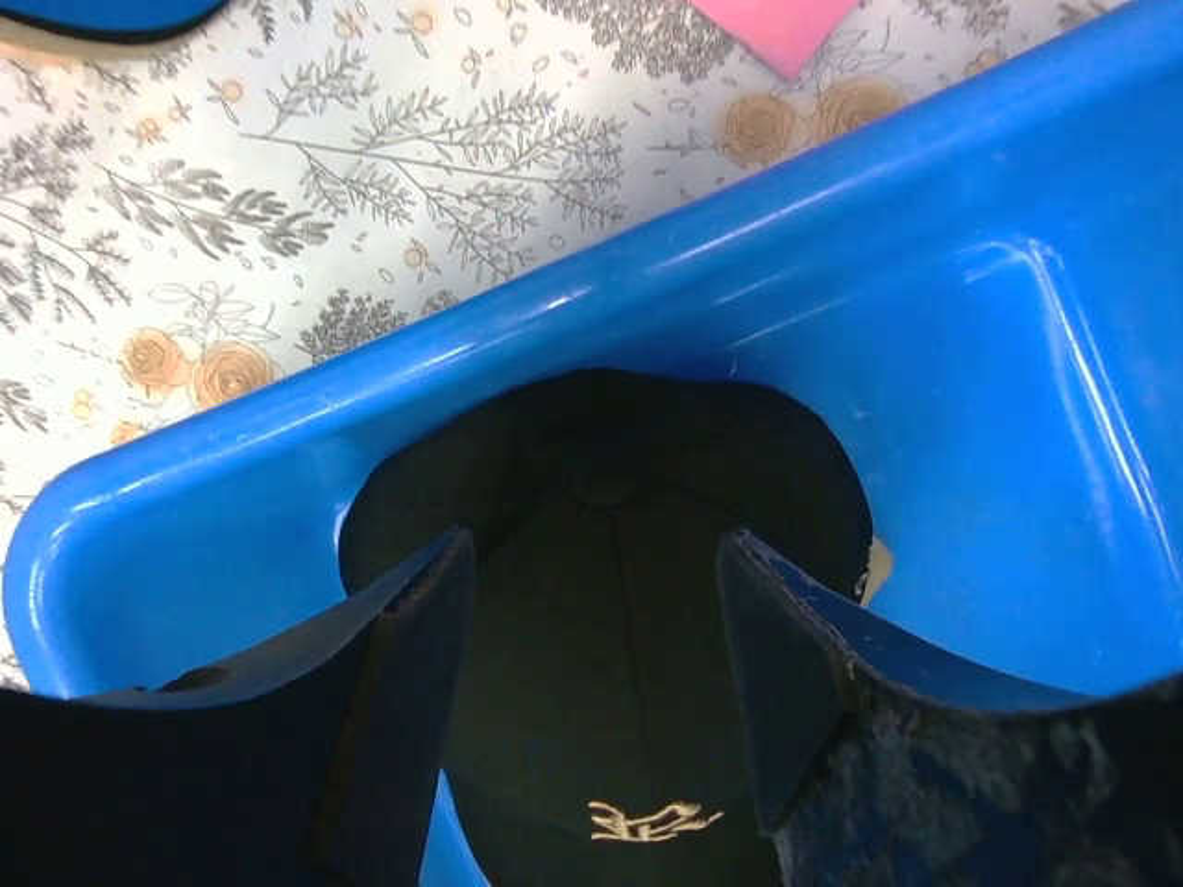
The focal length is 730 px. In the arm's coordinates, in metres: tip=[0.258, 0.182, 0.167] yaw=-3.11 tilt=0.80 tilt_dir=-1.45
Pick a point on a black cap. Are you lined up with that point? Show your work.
Black cap: at (597, 485)
Spot straight below the gripper: (615, 501)
Error right in the picture ≈ -0.005 m
Error up in the picture ≈ 0.004 m
Picture right, in the arm's axes = (cos(yaw), sin(yaw)) = (cos(-3.11), sin(-3.11)) = (-1.000, -0.032)
Picture up, in the arm's axes = (-sin(yaw), cos(yaw)) = (0.032, -1.000)
Move = error right × picture right + error up × picture up = -0.005 × (-1.000, -0.032) + 0.004 × (0.032, -1.000) = (0.005, -0.004) m
Goal = tip + move = (0.258, 0.182) + (0.005, -0.004) = (0.263, 0.178) m
Length of the move = √(0.005² + (-0.004)²) = 0.006 m
Lined up (within 0.02 m)? 0.006 < 0.02, so yes
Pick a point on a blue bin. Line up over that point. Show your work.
Blue bin: at (954, 278)
Spot straight below the gripper: (615, 501)
Error right in the picture ≈ 0.128 m
Error up in the picture ≈ 0.076 m
Picture right, in the arm's axes = (cos(yaw), sin(yaw)) = (cos(-3.11), sin(-3.11)) = (-1.000, -0.032)
Picture up, in the arm's axes = (-sin(yaw), cos(yaw)) = (0.032, -1.000)
Move = error right × picture right + error up × picture up = 0.128 × (-1.000, -0.032) + 0.076 × (0.032, -1.000) = (-0.126, -0.080) m
Goal = tip + move = (0.258, 0.182) + (-0.126, -0.080) = (0.132, 0.102) m
Length of the move = √((-0.126)² + (-0.080)²) = 0.149 m
Lined up already (within 0.02 m)? 0.149 ≥ 0.02, so no
